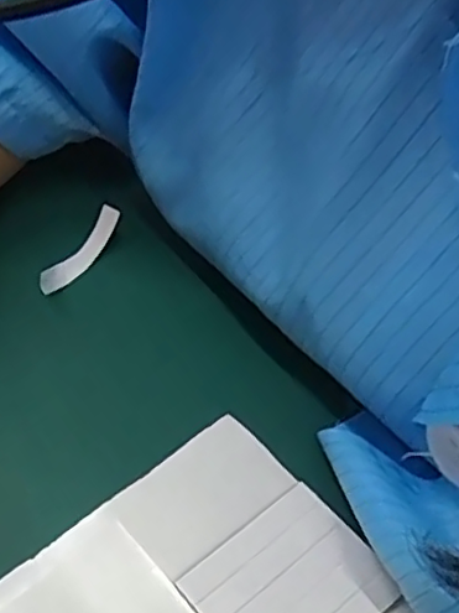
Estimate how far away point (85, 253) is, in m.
0.26
